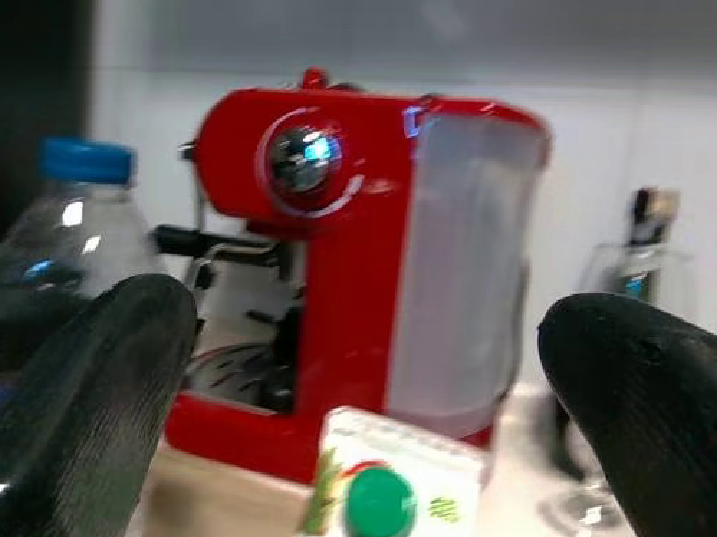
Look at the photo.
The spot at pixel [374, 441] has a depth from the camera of 246 mm.
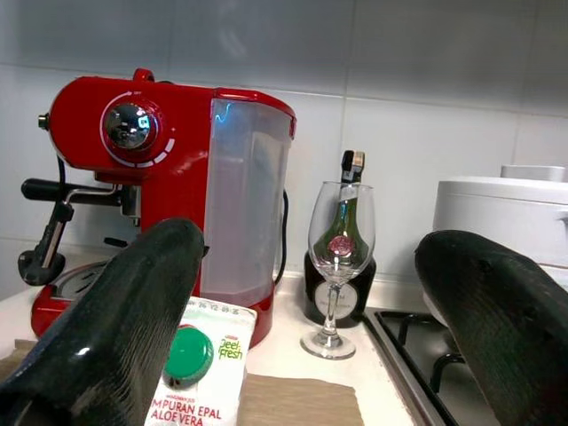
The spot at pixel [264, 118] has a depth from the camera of 374 mm.
